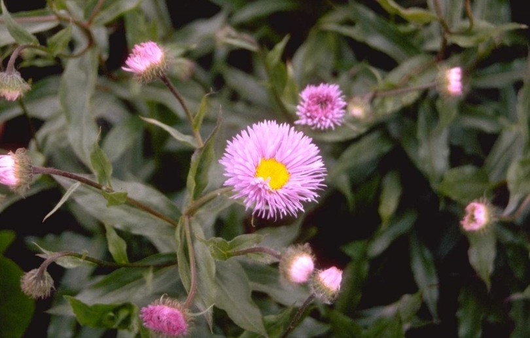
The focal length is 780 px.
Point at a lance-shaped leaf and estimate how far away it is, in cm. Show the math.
Location: (201, 165)
Edges: (190, 199), (220, 112)
Span in the image = √((220 − 190)² + (199 − 112)²) = 92 px
Actual span ≈ 4.1 cm
Depth = focal length × actual span ÷ span in the image = 780 × 4.1 ÷ 92 = 34.8 cm
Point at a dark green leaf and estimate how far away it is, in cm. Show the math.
Location: (80, 102)
Edges: (80, 57), (85, 164)
Span in the image = √((85 − 80)² + (164 − 57)²) = 107 px
Actual span ≈ 5.7 cm
Depth = focal length × actual span ÷ span in the image = 780 × 5.7 ÷ 107 = 41.6 cm
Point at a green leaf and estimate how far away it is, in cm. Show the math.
Location: (131, 212)
Edges: (53, 178), (173, 227)
Span in the image = √((173 − 53)² + (227 − 178)²) = 130 px
Actual span ≈ 6.0 cm
Depth = focal length × actual span ÷ span in the image = 780 × 6.0 ÷ 130 = 36.0 cm
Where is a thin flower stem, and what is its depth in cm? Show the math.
Location: (103, 189)
Edges: (33, 167), (177, 223)
Span in the image = √((177 − 33)² + (223 − 167)²) = 155 px
Actual span ≈ 6.6 cm
Depth = focal length × actual span ÷ span in the image = 780 × 6.6 ÷ 155 = 33.2 cm
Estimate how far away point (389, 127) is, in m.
0.443
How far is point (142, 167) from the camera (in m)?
0.463
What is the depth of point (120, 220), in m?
0.362
